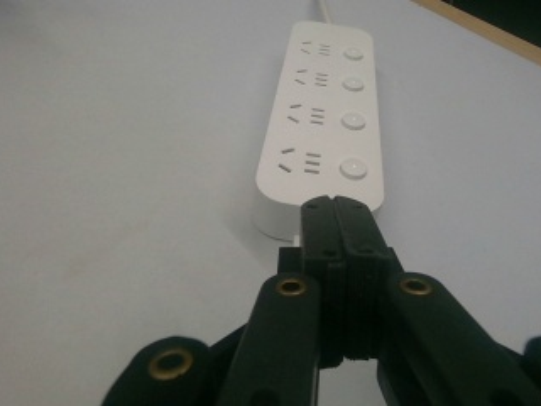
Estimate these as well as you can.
depth from camera for the power strip at <318, 126>
Options: 21.4 centimeters | 14.0 centimeters
Answer: 21.4 centimeters
Straight-line distance, the power strip at <318, 126> to the spot at pixel <27, 323>?
Options: 29.9 centimeters | 89.4 centimeters | 51.7 centimeters | 17.3 centimeters
Answer: 17.3 centimeters
The spot at pixel <129, 295> from the spot at pixel <193, 170>, distance?
Options: 3.9 centimeters | 0.8 centimeters | 1.8 centimeters | 8.5 centimeters
Answer: 8.5 centimeters
what depth is the spot at pixel <7, 345> at
Options: 15.8 centimeters | 25.6 centimeters | 9.8 centimeters
Answer: 15.8 centimeters
